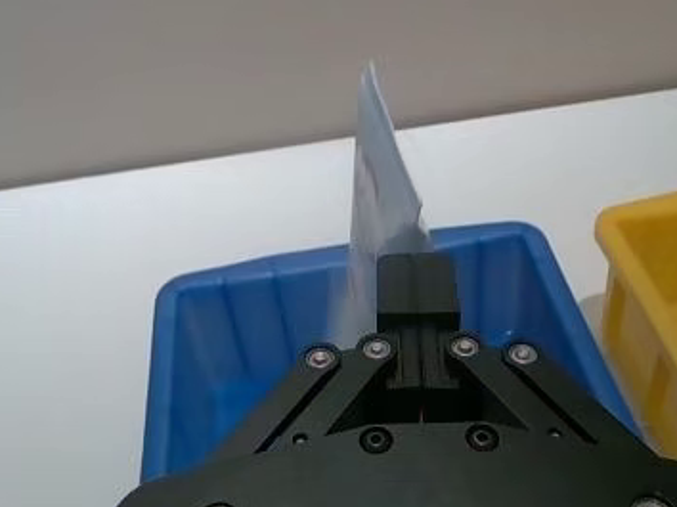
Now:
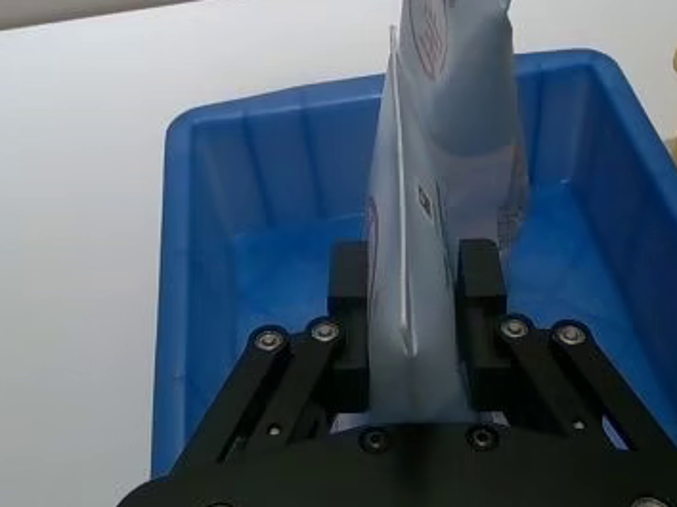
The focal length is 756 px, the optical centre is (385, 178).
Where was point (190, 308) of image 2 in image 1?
[170, 462]
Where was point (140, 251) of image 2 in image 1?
[126, 402]
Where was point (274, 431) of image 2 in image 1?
on the gripper
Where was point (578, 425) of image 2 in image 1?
on the gripper
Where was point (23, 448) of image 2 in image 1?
out of view
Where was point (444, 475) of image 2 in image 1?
on the gripper
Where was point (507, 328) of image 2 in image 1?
on the gripper
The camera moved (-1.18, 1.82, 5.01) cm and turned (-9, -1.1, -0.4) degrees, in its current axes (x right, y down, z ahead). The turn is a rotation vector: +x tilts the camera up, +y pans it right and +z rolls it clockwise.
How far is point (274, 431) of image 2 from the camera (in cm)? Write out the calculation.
In image 1: it moves with the camera, so can't triangulate
Depth ≈ 13.2 cm
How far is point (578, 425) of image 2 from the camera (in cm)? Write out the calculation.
In image 1: it moves with the camera, so can't triangulate
Depth ≈ 13.1 cm
